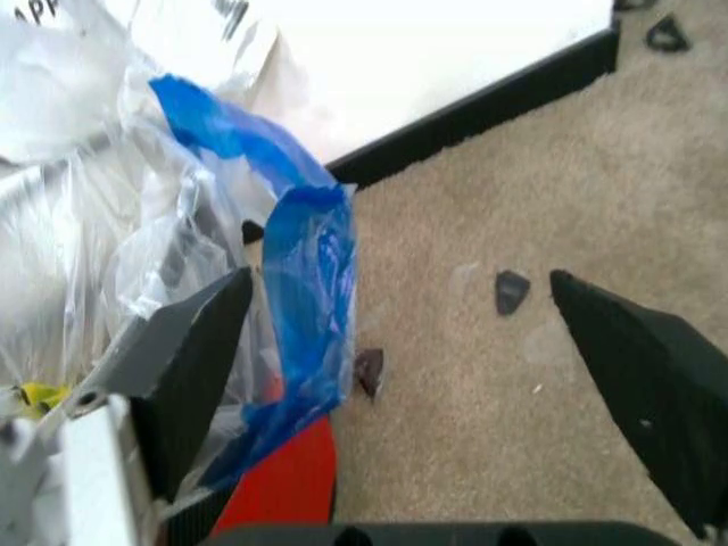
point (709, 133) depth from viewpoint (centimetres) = 40.2
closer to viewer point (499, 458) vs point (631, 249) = point (499, 458)
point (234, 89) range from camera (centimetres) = 39.4
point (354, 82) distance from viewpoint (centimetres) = 47.1
